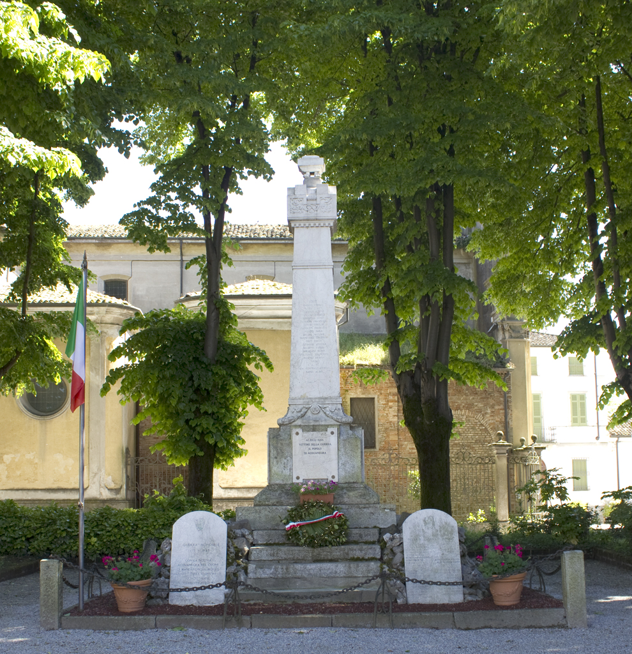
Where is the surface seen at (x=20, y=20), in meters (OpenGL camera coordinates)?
(-3.67, 3.81, -8.77)

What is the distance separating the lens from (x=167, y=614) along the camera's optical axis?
845 cm

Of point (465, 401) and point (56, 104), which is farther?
point (465, 401)

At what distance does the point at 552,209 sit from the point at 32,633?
1302cm

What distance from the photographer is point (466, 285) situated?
13.3 m

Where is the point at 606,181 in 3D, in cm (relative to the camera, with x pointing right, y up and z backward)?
(562, 282, -1366)

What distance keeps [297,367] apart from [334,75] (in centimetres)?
748

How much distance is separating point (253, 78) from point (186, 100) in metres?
1.72

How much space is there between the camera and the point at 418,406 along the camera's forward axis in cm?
1370

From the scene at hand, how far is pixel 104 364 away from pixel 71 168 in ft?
37.1

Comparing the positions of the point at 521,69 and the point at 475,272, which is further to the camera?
the point at 475,272

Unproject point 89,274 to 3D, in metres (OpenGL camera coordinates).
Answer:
(-4.52, 1.04, -14.09)

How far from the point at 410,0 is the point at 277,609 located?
423 inches

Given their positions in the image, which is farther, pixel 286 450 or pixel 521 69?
pixel 521 69

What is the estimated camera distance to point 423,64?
548 inches

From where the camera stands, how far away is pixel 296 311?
11000mm

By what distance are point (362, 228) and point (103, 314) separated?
28.3ft

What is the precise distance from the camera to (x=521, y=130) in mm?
13102

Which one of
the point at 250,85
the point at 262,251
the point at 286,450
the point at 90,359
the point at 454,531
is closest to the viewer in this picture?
the point at 454,531

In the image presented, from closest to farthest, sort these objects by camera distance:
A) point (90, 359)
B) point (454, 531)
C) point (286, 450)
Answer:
1. point (454, 531)
2. point (286, 450)
3. point (90, 359)

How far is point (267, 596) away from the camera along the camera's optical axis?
9055 mm

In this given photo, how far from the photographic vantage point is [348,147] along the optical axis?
1441 cm

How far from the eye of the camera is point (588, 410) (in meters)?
46.4
